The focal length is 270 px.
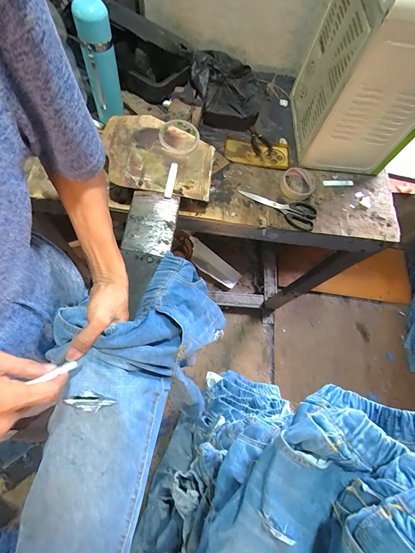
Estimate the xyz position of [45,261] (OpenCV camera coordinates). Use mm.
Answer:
(-236, -22, 398)

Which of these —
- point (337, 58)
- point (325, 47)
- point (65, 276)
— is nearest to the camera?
point (65, 276)

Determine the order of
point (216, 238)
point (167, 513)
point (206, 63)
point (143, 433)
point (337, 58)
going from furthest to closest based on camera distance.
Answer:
point (216, 238)
point (167, 513)
point (206, 63)
point (337, 58)
point (143, 433)

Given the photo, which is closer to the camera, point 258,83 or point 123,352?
point 123,352

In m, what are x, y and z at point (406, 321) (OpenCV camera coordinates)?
(1.096, 0.250, 1.505)

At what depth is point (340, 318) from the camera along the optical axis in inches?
57.35

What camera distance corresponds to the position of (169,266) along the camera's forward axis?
1.614ft

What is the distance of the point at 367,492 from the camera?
27.5 centimetres

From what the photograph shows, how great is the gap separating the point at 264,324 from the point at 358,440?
112.3 centimetres

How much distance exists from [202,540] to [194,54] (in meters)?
0.985

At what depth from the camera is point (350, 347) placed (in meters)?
1.427

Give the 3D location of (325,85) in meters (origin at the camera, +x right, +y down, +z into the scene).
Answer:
(0.241, -0.388, 0.555)

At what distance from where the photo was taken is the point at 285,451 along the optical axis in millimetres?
307

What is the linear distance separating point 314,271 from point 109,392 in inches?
32.23

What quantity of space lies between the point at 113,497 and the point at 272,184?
667 mm

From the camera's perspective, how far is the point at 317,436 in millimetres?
299

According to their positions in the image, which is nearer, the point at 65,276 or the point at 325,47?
the point at 65,276

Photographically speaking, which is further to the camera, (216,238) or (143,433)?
(216,238)

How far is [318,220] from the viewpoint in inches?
25.50

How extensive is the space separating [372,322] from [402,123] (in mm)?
1163

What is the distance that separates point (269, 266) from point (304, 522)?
118.1 centimetres

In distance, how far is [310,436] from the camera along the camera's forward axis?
11.93 inches

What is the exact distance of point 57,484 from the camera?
366 millimetres
